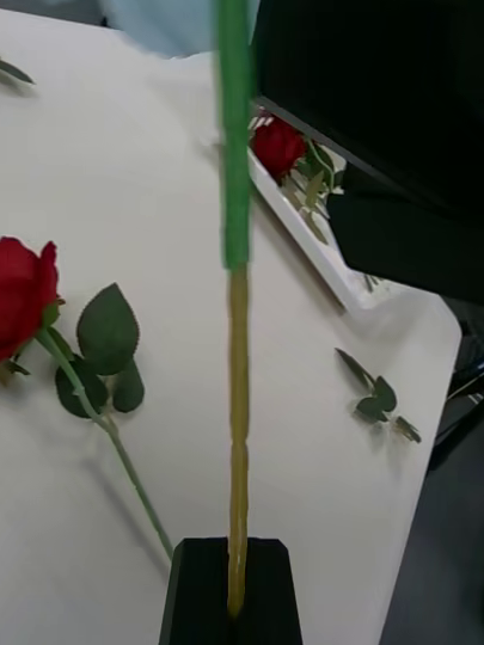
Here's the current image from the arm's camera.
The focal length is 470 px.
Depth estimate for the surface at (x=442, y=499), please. Looks like 2.061 metres.
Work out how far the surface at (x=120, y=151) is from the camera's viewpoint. The camera is 0.514 metres from the surface at (x=120, y=151).
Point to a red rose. (x=2, y=302)
